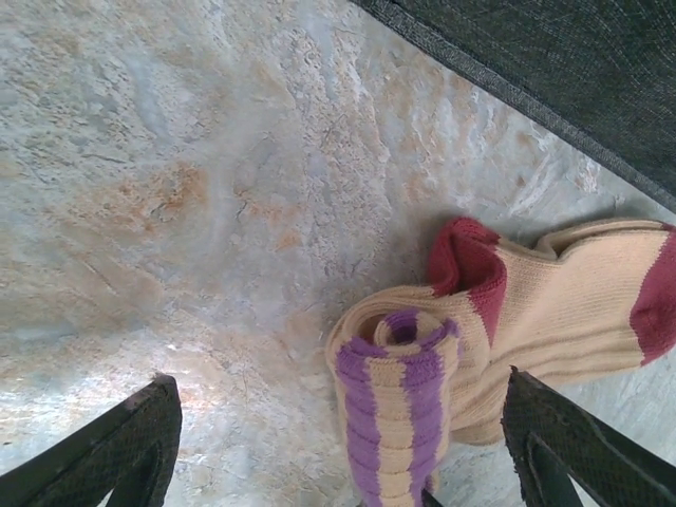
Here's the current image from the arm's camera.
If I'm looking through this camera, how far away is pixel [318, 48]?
12.0 cm
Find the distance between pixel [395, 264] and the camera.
15.1 cm
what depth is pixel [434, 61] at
14.0 cm
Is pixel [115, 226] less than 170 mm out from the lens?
Yes
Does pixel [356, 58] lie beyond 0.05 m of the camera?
Yes
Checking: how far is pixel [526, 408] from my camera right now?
8.4 cm
